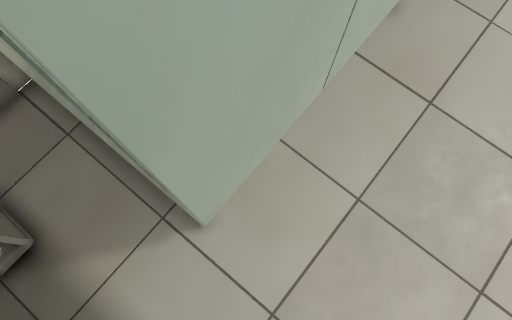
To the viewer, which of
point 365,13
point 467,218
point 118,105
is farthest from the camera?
point 467,218

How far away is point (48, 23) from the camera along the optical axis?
0.140 m

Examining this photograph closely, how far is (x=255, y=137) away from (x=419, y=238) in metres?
0.461

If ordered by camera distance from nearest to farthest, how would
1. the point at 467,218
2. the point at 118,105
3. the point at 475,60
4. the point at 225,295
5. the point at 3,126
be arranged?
the point at 118,105
the point at 225,295
the point at 467,218
the point at 3,126
the point at 475,60

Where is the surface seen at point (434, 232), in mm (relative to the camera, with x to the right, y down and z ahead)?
(382, 155, 768)

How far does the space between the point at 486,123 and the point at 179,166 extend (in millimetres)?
793

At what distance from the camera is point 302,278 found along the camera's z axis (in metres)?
0.738

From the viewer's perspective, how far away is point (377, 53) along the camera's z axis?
35.41 inches

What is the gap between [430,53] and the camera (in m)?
0.901

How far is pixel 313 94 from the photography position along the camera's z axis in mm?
700

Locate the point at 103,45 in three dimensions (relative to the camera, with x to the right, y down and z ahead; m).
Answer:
(-0.073, -0.054, 0.171)

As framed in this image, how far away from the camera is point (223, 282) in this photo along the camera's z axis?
734 mm

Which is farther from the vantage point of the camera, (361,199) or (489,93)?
(489,93)

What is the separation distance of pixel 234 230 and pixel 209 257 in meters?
0.076

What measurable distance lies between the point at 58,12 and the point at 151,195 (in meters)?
0.679

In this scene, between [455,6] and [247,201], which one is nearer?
[247,201]

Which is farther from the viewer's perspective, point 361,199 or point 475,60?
point 475,60

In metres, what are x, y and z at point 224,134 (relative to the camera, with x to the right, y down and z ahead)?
(-0.036, -0.029, 0.408)

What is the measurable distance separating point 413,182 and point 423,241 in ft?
0.423

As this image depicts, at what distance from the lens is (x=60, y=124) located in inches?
32.88

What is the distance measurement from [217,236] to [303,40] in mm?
475

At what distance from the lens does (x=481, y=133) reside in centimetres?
83.7

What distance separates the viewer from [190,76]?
0.258 m
